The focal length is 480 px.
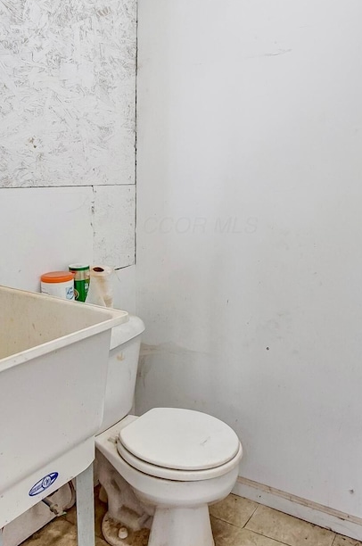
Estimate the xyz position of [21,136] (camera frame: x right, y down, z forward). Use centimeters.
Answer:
(-49, -42, 145)

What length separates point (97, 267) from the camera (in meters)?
1.73

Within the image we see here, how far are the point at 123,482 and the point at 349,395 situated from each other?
0.82 meters

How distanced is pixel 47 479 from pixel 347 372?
1023 mm

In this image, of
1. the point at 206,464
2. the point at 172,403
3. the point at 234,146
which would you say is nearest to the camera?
the point at 206,464

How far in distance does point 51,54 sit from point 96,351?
3.27ft

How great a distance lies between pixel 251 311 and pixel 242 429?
47 cm

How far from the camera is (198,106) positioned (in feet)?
5.78

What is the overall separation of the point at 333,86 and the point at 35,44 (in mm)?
958

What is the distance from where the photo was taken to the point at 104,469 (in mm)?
1747

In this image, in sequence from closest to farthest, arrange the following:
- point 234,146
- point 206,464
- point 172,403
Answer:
point 206,464 → point 234,146 → point 172,403

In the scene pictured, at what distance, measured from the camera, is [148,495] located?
1.47 m

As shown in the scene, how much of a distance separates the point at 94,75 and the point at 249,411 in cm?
137

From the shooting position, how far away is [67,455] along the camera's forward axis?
111cm

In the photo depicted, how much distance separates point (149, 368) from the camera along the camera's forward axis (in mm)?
2064

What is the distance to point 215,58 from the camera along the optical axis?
66.7 inches

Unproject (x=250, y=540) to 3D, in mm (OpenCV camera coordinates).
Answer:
(236, 895, 1714)

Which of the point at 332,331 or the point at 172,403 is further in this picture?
the point at 172,403

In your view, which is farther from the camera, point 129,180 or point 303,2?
point 129,180

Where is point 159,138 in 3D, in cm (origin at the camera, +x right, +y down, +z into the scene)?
(-9, -54, 187)

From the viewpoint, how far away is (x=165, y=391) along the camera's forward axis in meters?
2.05

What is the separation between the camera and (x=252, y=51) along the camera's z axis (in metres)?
1.62
